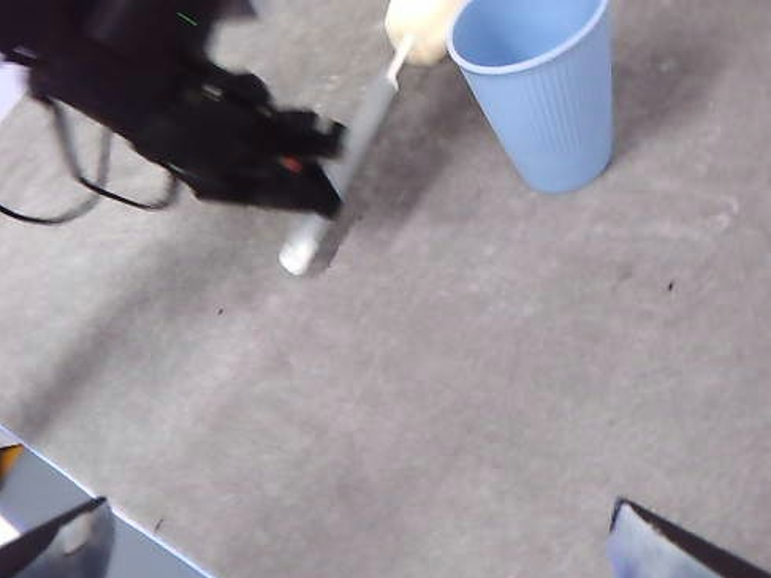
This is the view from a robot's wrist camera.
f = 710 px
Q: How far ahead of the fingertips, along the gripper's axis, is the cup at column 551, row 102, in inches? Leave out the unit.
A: 11.0
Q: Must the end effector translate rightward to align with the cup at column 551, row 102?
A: yes
